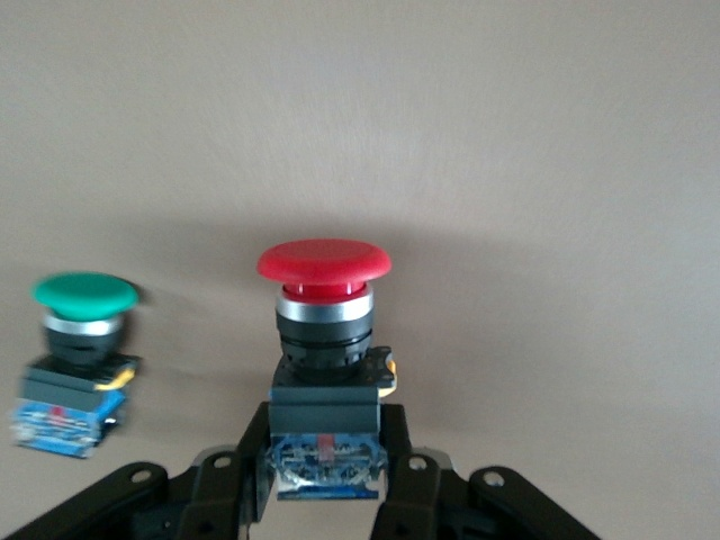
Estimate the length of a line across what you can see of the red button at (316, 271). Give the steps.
Actual size ≈ 3.8 cm
Opposite edges: (258, 271), (388, 271)
Size in pixels = 388 - 258 = 130 px
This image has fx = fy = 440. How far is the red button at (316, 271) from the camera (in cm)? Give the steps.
Distance from the camera = focal length * actual size / size in pixels = 440 * 3.8 / 130 = 12.9 cm
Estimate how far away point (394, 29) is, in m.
0.190
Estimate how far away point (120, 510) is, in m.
0.098
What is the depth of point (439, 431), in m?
0.223
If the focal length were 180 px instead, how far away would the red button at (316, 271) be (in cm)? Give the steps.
Distance from the camera = focal length * actual size / size in pixels = 180 * 3.8 / 130 = 5.3 cm
